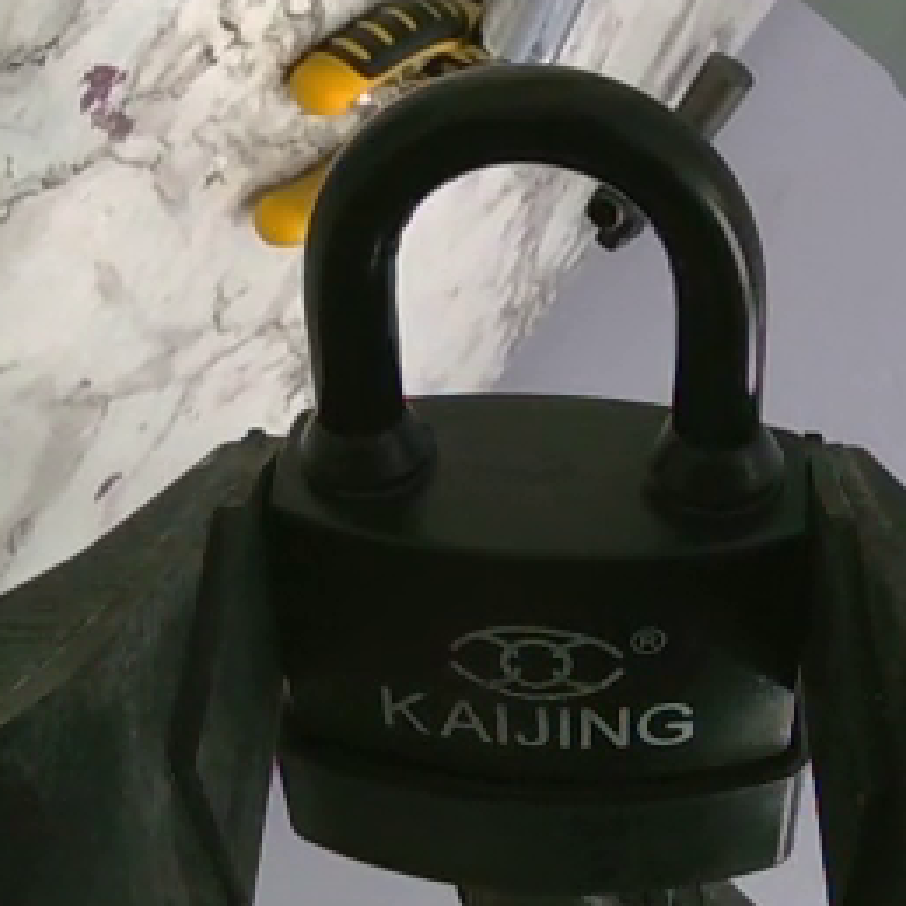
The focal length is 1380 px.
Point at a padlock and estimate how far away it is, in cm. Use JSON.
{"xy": [540, 599], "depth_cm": 12.7}
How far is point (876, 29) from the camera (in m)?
0.62
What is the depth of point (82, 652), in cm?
8.8
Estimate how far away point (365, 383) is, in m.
0.13
